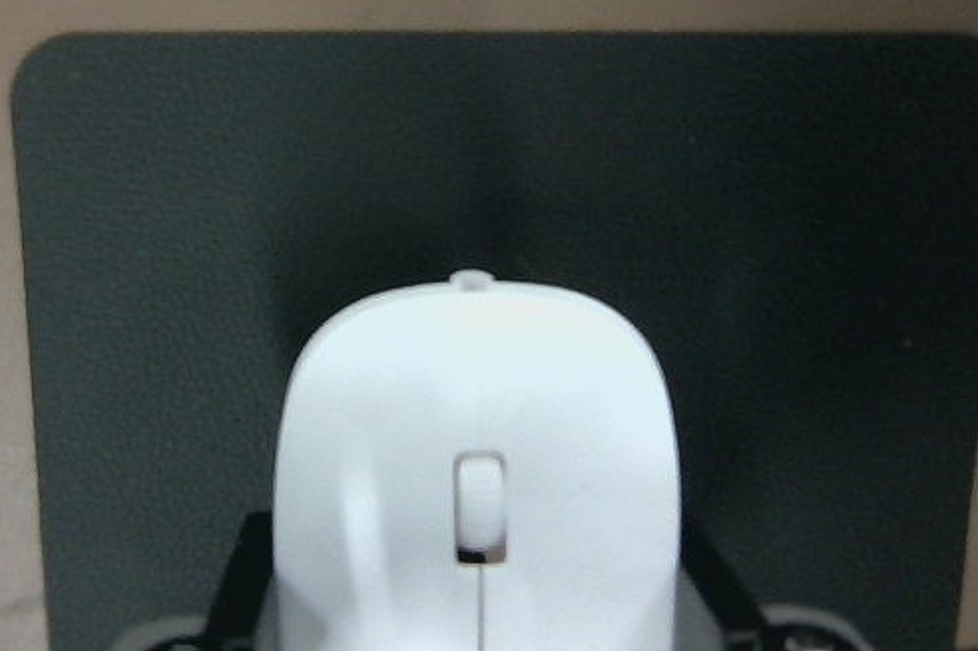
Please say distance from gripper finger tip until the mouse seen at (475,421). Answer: My estimate: 49 mm.
